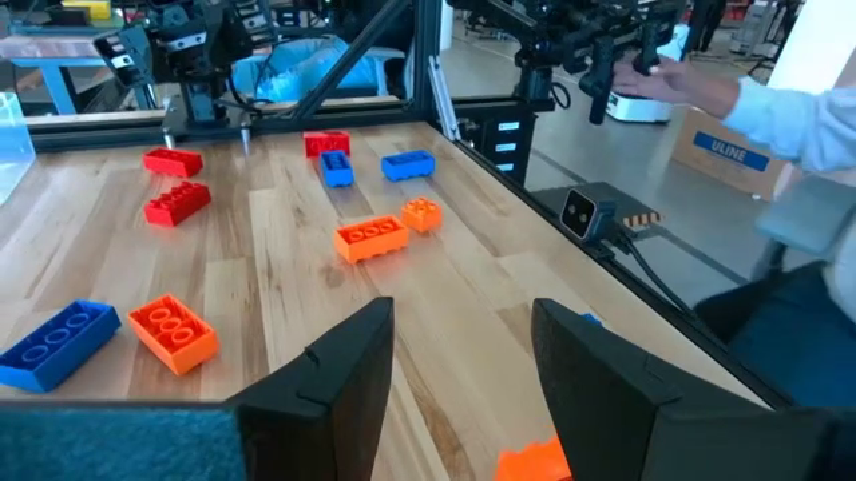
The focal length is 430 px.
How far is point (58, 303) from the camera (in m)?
0.350
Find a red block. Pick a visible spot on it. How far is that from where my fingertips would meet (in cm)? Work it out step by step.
Where the fingertips would meet: at (471, 320), depth ≈ 11.0 cm
Red block: at (185, 199), depth ≈ 47.2 cm
Ahead = object depth − fingertip depth = 47.2 − 11.0 = 36.2 cm
Right of the fingertips ≈ -27.9 cm
Down from the fingertips ≈ -6.8 cm
Total distance = √(ahead² + right² + down²) = √(36.2² + (-27.9)² + (-6.8)²) = 46.2 cm
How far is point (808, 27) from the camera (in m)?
2.276
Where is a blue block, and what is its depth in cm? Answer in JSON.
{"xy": [43, 360], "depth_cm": 27.7}
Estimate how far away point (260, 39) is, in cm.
51.5
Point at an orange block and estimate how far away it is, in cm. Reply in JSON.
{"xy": [177, 334], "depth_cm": 30.1}
